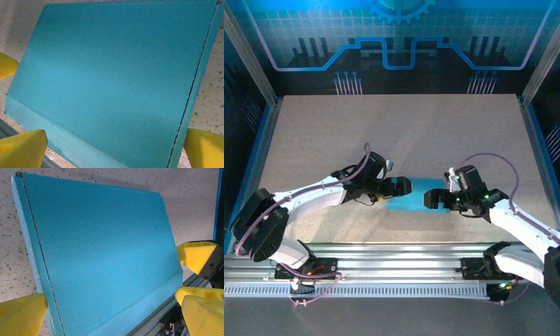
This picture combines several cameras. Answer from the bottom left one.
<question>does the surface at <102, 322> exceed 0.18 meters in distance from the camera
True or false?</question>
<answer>False</answer>
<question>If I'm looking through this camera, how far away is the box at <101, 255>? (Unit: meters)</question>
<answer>Maybe 0.125 meters.</answer>
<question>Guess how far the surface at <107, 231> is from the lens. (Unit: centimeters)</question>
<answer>Somewhere near 13.3 centimeters.</answer>
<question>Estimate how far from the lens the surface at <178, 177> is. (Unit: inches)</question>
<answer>Depth: 11.6 inches.</answer>
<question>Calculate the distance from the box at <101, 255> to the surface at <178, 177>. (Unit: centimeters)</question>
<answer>28.2 centimeters or so.</answer>
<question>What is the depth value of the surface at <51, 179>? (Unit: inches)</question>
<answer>I'd estimate 4.2 inches.</answer>
